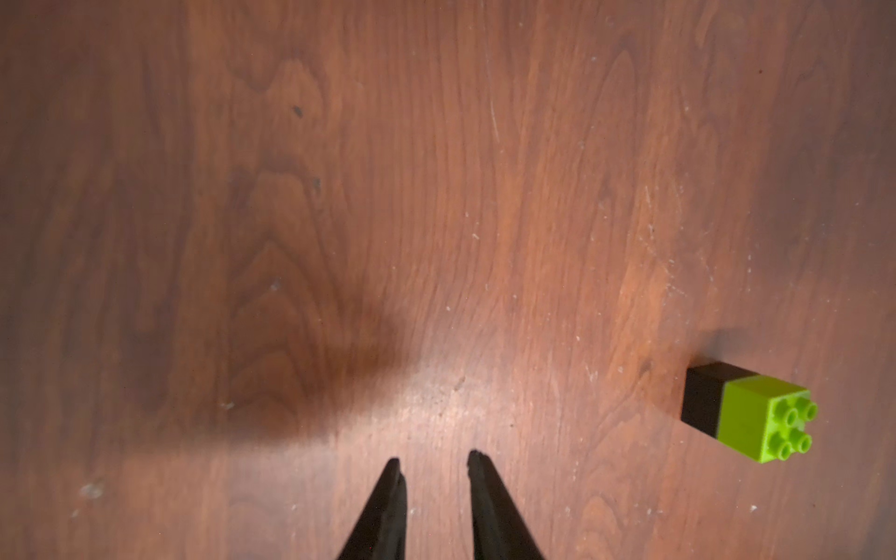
Compute the distance along the gripper's forward axis from the finger tips to the lime green brick @ (770,407). In centimeters, please. Leave out the unit. -> 4.6
What's the sideways correction so the jaws line up with the lime green brick @ (770,407) in centimeters? Leave out the unit. Count left as positive. -> -15.6
